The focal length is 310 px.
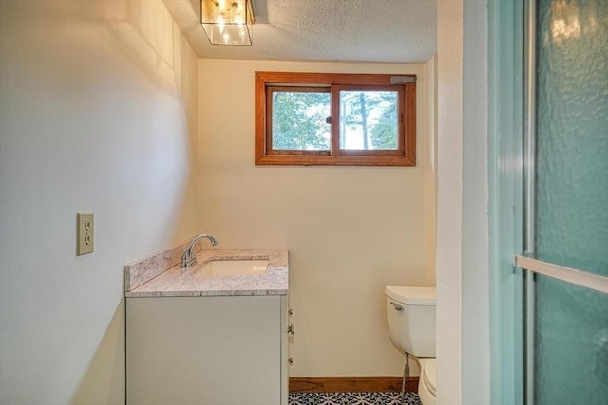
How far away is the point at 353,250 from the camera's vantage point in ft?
7.16

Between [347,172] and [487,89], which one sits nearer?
[487,89]

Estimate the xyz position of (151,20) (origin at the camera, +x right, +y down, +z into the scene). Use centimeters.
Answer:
(-68, -82, 140)

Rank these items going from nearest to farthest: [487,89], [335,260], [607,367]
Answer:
[607,367]
[487,89]
[335,260]

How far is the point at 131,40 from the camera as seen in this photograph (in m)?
1.23

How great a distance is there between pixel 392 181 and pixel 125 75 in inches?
66.3

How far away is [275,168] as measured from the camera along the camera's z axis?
7.11ft

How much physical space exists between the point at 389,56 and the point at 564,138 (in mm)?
1759

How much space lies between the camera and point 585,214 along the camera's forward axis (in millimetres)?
543

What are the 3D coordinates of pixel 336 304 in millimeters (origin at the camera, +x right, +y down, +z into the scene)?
(227, 712, 2164)

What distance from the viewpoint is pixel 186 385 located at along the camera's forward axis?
117 cm

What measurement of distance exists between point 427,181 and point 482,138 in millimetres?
1544

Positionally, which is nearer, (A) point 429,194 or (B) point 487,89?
(B) point 487,89

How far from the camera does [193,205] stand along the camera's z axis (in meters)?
2.05

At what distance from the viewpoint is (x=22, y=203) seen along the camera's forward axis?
2.37 feet

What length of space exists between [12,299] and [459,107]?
43.9 inches

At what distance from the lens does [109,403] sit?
1070mm

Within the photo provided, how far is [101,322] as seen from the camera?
103cm

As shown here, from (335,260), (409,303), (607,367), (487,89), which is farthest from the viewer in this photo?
(335,260)

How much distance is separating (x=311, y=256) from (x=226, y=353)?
1.06 meters

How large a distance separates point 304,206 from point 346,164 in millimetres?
413

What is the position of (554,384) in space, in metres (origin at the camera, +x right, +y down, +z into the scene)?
(0.48, 0.35, 0.60)
